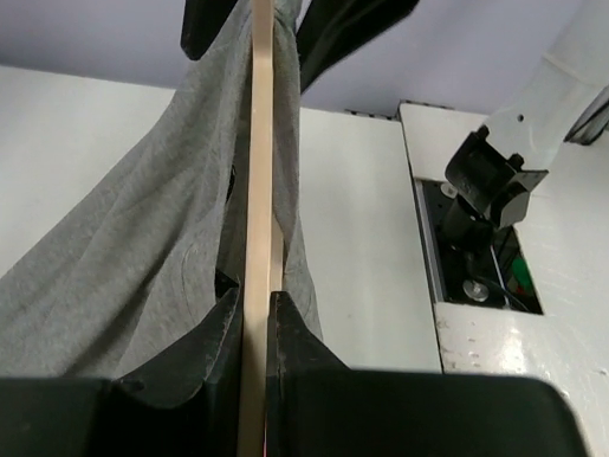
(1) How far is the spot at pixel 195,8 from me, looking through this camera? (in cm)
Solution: 18.4
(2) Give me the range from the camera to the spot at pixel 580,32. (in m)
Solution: 0.409
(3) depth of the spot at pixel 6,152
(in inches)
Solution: 22.4
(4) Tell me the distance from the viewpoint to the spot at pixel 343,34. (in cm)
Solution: 19.2
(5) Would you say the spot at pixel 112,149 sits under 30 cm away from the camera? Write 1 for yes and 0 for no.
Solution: 0
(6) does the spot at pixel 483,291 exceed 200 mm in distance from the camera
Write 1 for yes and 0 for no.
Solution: 1
